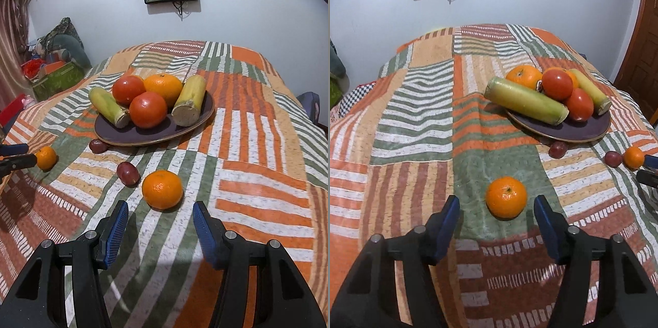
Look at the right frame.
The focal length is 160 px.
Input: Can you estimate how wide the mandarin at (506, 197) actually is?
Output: 37 mm
